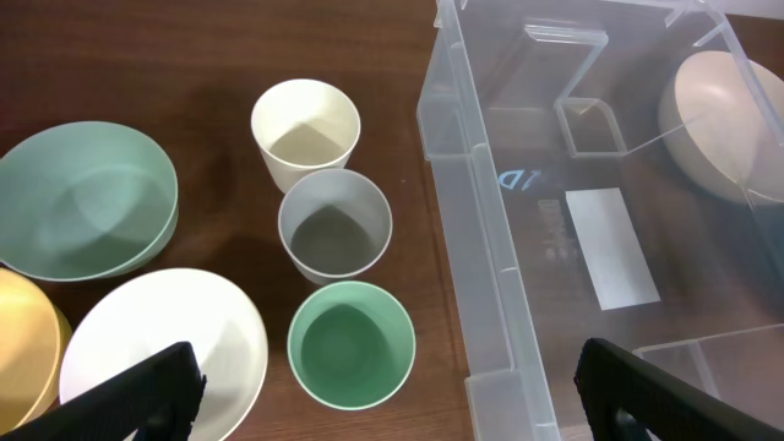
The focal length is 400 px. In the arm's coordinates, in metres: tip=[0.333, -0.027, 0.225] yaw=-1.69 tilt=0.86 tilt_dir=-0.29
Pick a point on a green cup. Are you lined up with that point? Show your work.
Green cup: at (352, 341)
Spot straight below the gripper: (332, 377)
Error right in the picture ≈ 0.013 m
Error up in the picture ≈ 0.027 m
Picture right, in the arm's axes = (cos(yaw), sin(yaw)) = (cos(-1.69), sin(-1.69)) = (-0.119, -0.993)
Picture up, in the arm's axes = (-sin(yaw), cos(yaw)) = (0.993, -0.119)
Move = error right · picture right + error up · picture up = 0.013 · (-0.119, -0.993) + 0.027 · (0.993, -0.119) = (0.025, -0.016) m
Goal = tip + move = (0.333, -0.027) + (0.025, -0.016) = (0.358, -0.043) m
Distance to move = √(0.025² + (-0.016)²) = 0.030 m
Lined up (within 0.02 m)? 0.030 ≥ 0.02, so no
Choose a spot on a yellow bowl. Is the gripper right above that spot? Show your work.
Yellow bowl: at (33, 324)
Spot straight below the gripper: (332, 377)
Error right in the picture ≈ -0.211 m
Error up in the picture ≈ 0.031 m
Picture right, in the arm's axes = (cos(yaw), sin(yaw)) = (cos(-1.69), sin(-1.69)) = (-0.119, -0.993)
Picture up, in the arm's axes = (-sin(yaw), cos(yaw)) = (0.993, -0.119)
Move = error right · picture right + error up · picture up = -0.211 · (-0.119, -0.993) + 0.031 · (0.993, -0.119) = (0.056, 0.206) m
Goal = tip + move = (0.333, -0.027) + (0.056, 0.206) = (0.389, 0.179) m
Distance to move = √(0.056² + 0.206²) = 0.213 m
Lined up (within 0.02 m)? 0.213 ≥ 0.02, so no
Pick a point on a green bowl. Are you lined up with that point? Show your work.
Green bowl: at (88, 177)
Spot straight below the gripper: (332, 377)
Error right in the picture ≈ -0.207 m
Error up in the picture ≈ 0.146 m
Picture right, in the arm's axes = (cos(yaw), sin(yaw)) = (cos(-1.69), sin(-1.69)) = (-0.119, -0.993)
Picture up, in the arm's axes = (-sin(yaw), cos(yaw)) = (0.993, -0.119)
Move = error right · picture right + error up · picture up = -0.207 · (-0.119, -0.993) + 0.146 · (0.993, -0.119) = (0.170, 0.188) m
Goal = tip + move = (0.333, -0.027) + (0.170, 0.188) = (0.503, 0.161) m
Distance to move = √(0.170² + 0.188²) = 0.253 m
Lined up (within 0.02 m)? 0.253 ≥ 0.02, so no
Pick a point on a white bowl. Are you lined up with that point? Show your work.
White bowl: at (175, 305)
Spot straight below the gripper: (332, 377)
Error right in the picture ≈ -0.117 m
Error up in the picture ≈ 0.046 m
Picture right, in the arm's axes = (cos(yaw), sin(yaw)) = (cos(-1.69), sin(-1.69)) = (-0.119, -0.993)
Picture up, in the arm's axes = (-sin(yaw), cos(yaw)) = (0.993, -0.119)
Move = error right · picture right + error up · picture up = -0.117 · (-0.119, -0.993) + 0.046 · (0.993, -0.119) = (0.060, 0.111) m
Goal = tip + move = (0.333, -0.027) + (0.060, 0.111) = (0.393, 0.084) m
Distance to move = √(0.060² + 0.111²) = 0.126 m
Lined up (within 0.02 m)? 0.126 ≥ 0.02, so no
